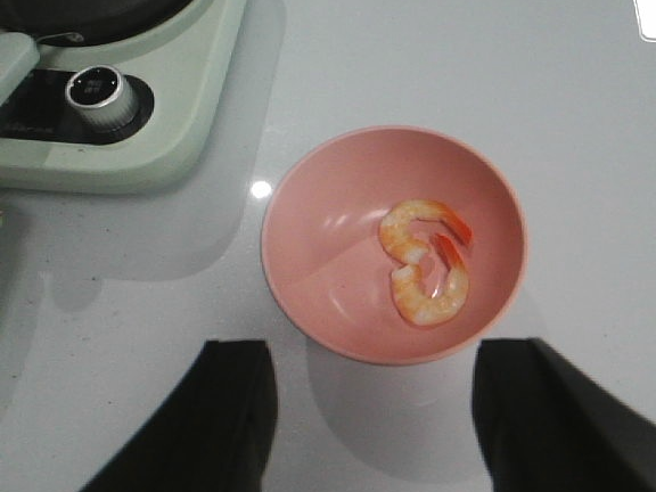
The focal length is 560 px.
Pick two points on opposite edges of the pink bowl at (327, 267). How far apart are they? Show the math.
Real span ~ 13.3 cm
Opposite edges: (262, 245), (525, 245)
Apparent span = 525 - 262 = 263 px
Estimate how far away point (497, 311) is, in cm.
26.6
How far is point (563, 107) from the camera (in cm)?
39.0
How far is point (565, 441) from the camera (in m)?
0.085
